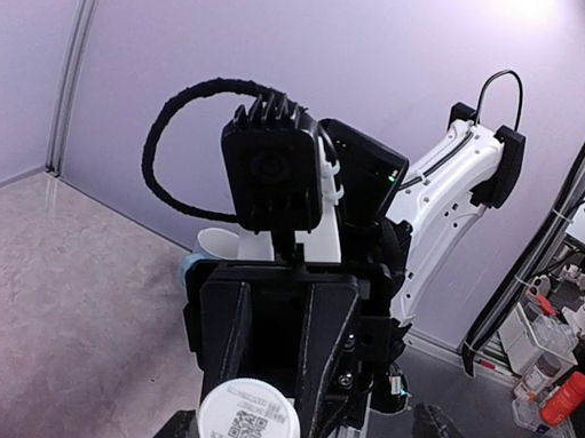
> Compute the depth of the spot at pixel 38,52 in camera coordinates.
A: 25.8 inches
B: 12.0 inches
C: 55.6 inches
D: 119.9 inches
A
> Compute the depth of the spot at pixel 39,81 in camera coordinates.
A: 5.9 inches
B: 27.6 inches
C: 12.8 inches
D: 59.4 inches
B
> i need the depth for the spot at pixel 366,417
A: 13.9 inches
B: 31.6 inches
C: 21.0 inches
C
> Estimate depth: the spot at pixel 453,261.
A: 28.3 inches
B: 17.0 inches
A
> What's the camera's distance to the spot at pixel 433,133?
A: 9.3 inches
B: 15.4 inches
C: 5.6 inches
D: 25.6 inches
D
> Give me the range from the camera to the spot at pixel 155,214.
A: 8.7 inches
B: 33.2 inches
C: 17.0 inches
B
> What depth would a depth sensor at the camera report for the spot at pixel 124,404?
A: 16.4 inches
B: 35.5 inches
A
